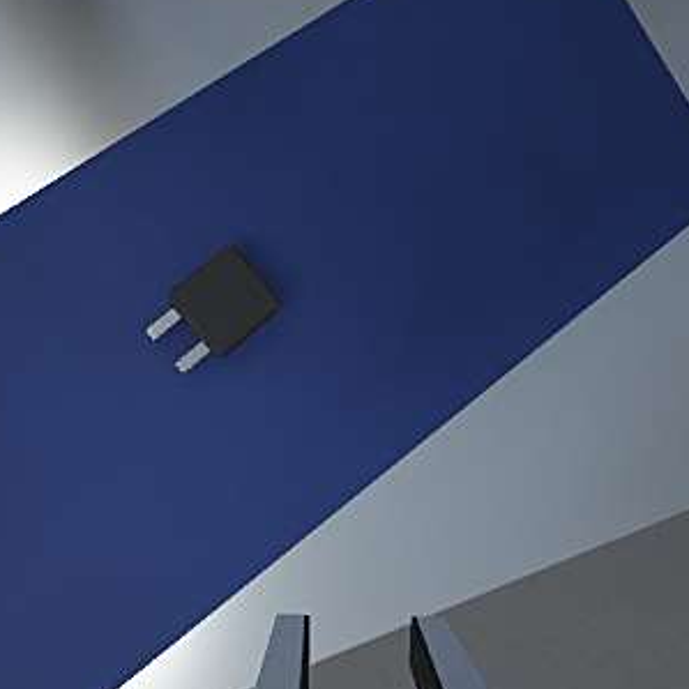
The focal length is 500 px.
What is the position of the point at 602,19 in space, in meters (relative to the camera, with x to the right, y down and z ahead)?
(0.159, -0.197, 0.365)

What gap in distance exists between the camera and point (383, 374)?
0.29 m

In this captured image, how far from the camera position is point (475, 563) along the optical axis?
0.929 ft

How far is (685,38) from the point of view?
0.38 m

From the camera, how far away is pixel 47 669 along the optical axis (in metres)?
0.22

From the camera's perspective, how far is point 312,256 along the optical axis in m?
0.29

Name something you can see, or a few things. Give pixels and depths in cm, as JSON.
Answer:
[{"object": "plug", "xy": [220, 305], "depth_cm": 25.8}]

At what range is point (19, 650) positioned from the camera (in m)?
0.22

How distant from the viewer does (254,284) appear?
0.866 ft

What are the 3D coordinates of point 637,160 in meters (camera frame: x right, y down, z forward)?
(0.183, -0.111, 0.355)

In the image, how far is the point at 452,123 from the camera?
32.8 cm
